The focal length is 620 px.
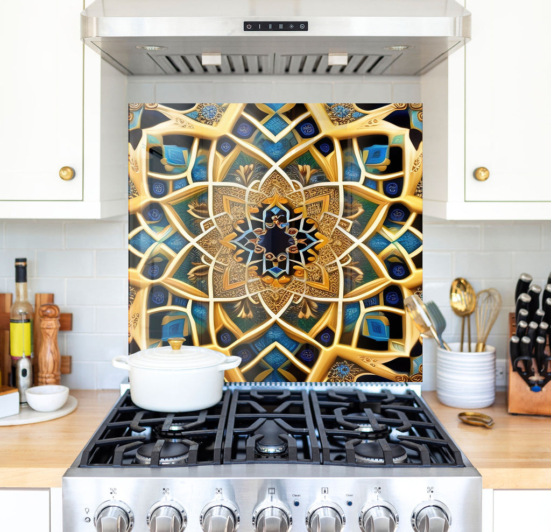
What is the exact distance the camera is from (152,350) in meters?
1.84

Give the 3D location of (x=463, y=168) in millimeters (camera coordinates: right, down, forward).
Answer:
(515, -267, 1714)

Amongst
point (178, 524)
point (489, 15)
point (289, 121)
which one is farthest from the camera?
point (289, 121)

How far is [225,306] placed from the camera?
6.98 feet

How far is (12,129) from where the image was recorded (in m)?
1.72

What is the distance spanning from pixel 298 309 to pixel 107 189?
0.74 metres

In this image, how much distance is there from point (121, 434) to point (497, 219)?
3.91ft

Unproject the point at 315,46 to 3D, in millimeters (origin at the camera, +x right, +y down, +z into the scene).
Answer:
(105, -581, 1651)

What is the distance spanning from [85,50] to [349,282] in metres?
1.09

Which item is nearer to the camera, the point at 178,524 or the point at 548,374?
the point at 178,524

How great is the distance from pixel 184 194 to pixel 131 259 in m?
0.29

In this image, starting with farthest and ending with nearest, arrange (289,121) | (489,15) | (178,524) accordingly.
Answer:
(289,121) > (489,15) > (178,524)

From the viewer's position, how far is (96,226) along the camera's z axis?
213 cm

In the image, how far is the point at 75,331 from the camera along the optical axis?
2154mm

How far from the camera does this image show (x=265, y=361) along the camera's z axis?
213 cm

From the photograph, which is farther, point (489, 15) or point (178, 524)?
point (489, 15)

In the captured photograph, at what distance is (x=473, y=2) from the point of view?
5.52 ft

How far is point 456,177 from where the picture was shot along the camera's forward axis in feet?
5.63

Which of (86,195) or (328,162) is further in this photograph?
(328,162)

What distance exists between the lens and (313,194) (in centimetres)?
210

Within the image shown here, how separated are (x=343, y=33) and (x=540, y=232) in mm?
1064

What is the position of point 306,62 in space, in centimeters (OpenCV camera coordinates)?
(9, -62, 190)

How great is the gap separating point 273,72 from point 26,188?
858mm
